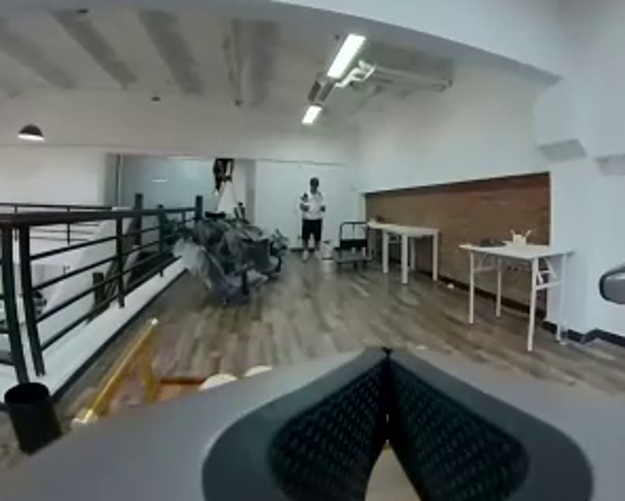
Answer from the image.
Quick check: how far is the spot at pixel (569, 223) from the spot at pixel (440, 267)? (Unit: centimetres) About 238.4 cm.
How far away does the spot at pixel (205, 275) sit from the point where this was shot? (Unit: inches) Close to 136.4 in.
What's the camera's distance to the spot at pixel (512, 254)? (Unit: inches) About 81.1 in from the camera.
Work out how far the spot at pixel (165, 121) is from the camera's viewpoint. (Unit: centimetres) The camera is 565.6 cm from the spot at pixel (165, 121).
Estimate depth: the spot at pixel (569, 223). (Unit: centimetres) 199.8 cm or so.
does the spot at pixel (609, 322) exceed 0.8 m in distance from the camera yes
